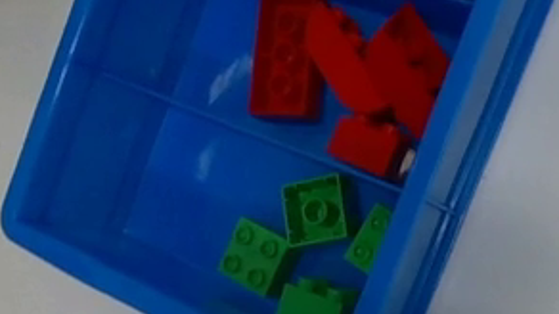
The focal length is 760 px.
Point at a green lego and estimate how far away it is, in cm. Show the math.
Position in the image: (259, 251)
Edges: (243, 287), (271, 232)
Apparent span = √((271 − 243)² + (287 − 232)²) = 62 px
Physical span ≈ 3.1 cm
Distance = focal length × physical span / apparent span = 760 × 3.1 / 62 = 38.0 cm
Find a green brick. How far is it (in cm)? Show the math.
Position in the image: (318, 221)
Edges: (312, 179), (320, 243)
Apparent span = √((320 − 312)² + (243 − 179)²) = 64 px
Physical span ≈ 3.2 cm
Distance = focal length × physical span / apparent span = 760 × 3.2 / 64 = 38.0 cm
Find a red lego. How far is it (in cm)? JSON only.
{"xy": [288, 87], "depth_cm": 37.5}
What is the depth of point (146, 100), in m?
0.407
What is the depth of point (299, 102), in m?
0.378
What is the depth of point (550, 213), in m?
0.353
